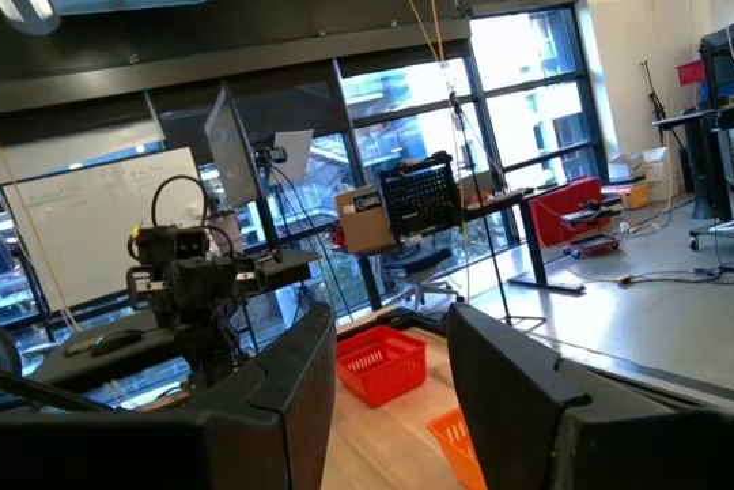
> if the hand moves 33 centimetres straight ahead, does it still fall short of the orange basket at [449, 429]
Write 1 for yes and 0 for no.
0
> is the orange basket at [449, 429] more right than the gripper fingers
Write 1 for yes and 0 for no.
1
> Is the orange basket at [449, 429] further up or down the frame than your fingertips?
down
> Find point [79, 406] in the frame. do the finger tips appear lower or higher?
higher
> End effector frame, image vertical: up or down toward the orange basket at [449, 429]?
down
